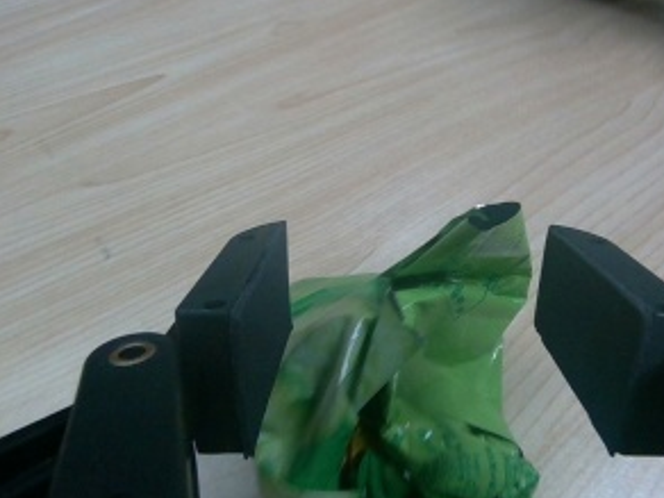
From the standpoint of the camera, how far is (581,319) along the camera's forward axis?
0.271 feet

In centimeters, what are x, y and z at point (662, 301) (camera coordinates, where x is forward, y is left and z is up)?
(6.8, -4.8, -0.8)

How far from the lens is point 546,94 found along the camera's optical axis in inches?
9.56

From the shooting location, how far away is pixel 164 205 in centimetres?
20.5

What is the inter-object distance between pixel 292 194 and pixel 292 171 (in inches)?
0.51

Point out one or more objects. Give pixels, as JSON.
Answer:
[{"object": "green wrapper", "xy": [424, 349]}]

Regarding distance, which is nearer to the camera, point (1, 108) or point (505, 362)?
point (505, 362)

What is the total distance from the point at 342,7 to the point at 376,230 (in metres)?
0.17

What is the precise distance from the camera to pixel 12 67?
0.26m

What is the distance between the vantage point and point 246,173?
214 mm

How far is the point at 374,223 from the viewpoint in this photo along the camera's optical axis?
197 millimetres

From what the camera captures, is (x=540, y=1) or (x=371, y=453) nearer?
(x=371, y=453)

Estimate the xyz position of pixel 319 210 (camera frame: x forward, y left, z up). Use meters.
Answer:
(0.202, 0.005, 0.016)

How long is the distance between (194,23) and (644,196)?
248 mm

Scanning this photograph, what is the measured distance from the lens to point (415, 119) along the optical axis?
233 millimetres

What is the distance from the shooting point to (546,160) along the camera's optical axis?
21.6cm

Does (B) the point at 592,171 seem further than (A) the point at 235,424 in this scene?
Yes

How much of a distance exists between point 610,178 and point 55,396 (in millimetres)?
229
